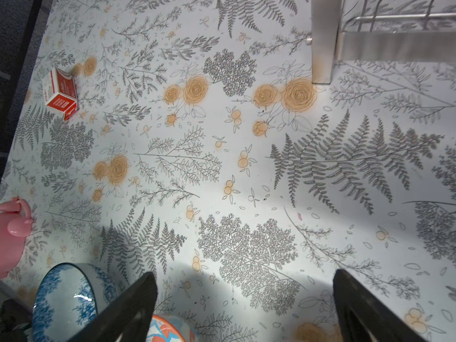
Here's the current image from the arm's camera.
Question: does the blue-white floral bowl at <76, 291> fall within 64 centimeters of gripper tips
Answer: yes

